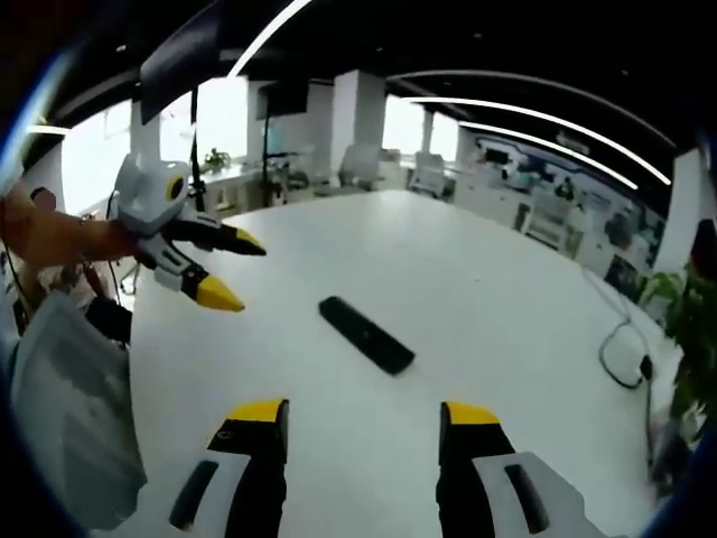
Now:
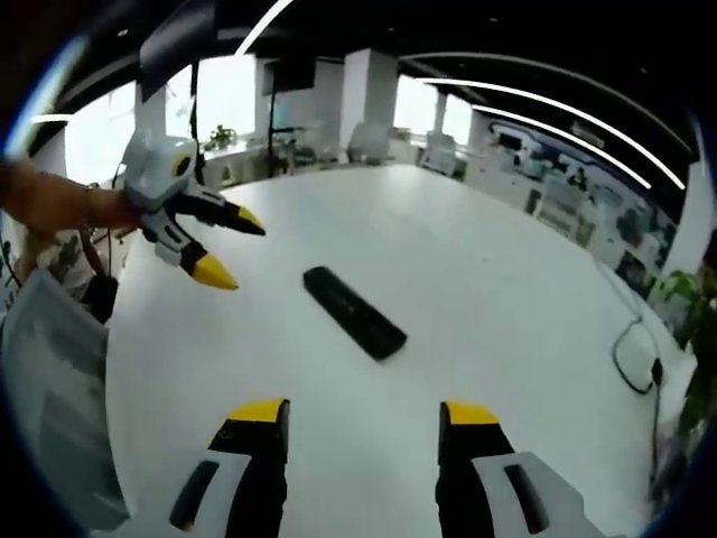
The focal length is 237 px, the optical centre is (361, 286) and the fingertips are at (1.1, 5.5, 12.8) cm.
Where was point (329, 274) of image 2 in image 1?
[342, 303]
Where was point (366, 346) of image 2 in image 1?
[380, 365]
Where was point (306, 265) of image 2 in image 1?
[317, 294]
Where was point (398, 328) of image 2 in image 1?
[406, 348]
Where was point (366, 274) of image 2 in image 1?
[373, 300]
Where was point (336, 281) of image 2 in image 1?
[349, 309]
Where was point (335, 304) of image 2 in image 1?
[350, 329]
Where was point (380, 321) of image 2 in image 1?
[390, 342]
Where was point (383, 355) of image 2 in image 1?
[394, 373]
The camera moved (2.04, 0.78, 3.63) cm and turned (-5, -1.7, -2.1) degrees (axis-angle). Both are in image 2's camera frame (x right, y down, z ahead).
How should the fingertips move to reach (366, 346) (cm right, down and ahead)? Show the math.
Same point in image 1: (380, 365)
Lens distortion: small
Without the rotation = (380, 365) rotated by (5, 1.7, 2.1) degrees = (384, 344)
Shift in x = 384 − 366 = 18 px
Pixels from centre = 384 − 361 = 23 px
Depth = (focal length × move right − pixels from centre × move ahead) ÷ shift = (237 × 2.04 − 23 × 3.63) ÷ 18 = (483.48 − 83.49) ÷ 18 = 399.99 ÷ 18 = 22.2 cm
Right of the camera ≈ 0.6 cm
Down from the camera ≈ 5.8 cm
Offset = (right, down, depth) − fingertips = (0.6, 5.8, 22.2) − (1.1, 5.5, 12.8) = (-0.5, 0.3, 9.4) cm
If I closed now, would that point be between the fingertips? no
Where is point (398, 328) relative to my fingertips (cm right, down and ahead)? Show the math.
Same point in image 1: (406, 348)
Lens distortion: too large to triangulate
Depth ≈ 23.2 cm
Right of the camera = (x − centre x) × depth ÷ focal length = (398 − 361) × 23.2 ÷ 237 = 3.6 cm
Down from the camera = (y − centre y) × depth ÷ focal length = (328 − 286) × 23.2 ÷ 237 = 4.1 cm
Offset = (right, down, depth) − fingertips = (3.6, 4.1, 23.2) − (1.1, 5.5, 12.8) = (2.5, -1.4, 10.4) cm
If I closed now, would that point be between the fingertips? no
